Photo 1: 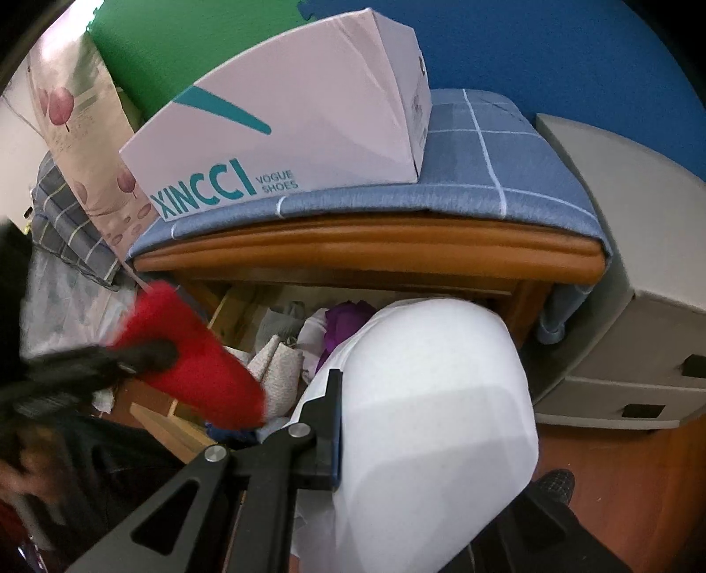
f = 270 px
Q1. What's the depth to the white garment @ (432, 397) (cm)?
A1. around 8.2 centimeters

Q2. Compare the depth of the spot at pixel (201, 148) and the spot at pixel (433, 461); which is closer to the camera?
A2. the spot at pixel (433, 461)

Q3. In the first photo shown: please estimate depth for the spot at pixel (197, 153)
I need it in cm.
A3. around 19.1 centimeters

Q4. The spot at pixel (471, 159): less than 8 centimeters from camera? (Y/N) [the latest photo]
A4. N

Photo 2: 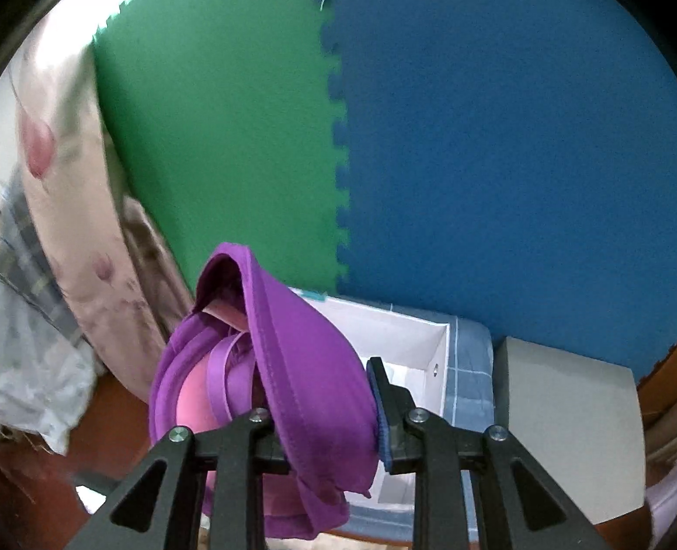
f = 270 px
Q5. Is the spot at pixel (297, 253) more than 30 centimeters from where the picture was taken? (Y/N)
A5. Y

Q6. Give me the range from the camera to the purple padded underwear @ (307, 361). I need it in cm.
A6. around 8.6 centimeters

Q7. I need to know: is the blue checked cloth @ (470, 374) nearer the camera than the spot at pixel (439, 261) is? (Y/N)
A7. Y

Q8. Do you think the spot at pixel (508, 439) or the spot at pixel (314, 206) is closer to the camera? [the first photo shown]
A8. the spot at pixel (508, 439)

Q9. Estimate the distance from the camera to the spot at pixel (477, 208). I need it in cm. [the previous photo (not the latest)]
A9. around 13.0 centimeters

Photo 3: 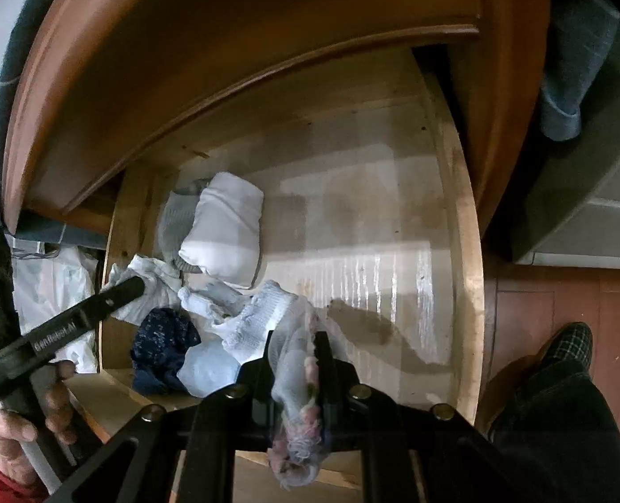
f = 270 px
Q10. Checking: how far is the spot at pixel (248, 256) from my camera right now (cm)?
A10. around 23.3 centimeters

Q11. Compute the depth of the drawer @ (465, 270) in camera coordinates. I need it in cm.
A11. around 11.2 centimeters

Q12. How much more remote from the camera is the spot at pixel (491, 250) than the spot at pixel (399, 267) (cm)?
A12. around 19.1 centimeters

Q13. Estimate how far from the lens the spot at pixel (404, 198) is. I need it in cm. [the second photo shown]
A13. around 45.3 centimeters

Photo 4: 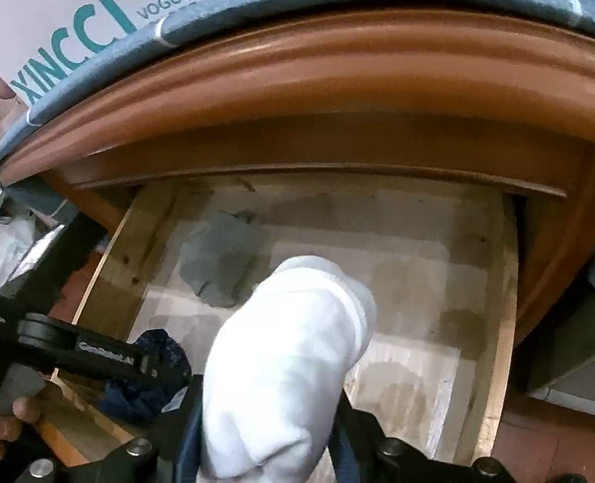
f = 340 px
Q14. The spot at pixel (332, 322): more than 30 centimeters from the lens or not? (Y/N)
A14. N

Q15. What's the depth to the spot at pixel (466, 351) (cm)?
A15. around 22.4 centimeters

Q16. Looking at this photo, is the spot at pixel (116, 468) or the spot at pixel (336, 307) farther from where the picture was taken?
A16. the spot at pixel (336, 307)

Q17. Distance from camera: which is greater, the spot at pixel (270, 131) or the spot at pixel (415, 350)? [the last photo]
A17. the spot at pixel (415, 350)

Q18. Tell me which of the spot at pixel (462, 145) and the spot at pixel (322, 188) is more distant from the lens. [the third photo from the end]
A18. the spot at pixel (322, 188)

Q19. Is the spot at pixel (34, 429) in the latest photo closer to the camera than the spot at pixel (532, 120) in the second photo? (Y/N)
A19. Y

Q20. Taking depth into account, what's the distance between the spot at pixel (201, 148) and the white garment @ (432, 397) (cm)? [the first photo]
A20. around 25.3 centimeters

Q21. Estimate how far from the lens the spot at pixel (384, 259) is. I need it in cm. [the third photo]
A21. around 20.0 centimeters

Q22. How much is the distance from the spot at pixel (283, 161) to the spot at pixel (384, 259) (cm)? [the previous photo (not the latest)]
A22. around 14.2 centimeters

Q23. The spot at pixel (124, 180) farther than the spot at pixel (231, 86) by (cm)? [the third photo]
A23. around 19.0 centimeters

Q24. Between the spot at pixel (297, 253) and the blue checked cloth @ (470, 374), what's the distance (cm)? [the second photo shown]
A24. around 43.8 centimeters

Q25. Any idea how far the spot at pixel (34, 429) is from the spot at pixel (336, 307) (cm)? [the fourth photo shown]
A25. around 21.3 centimeters

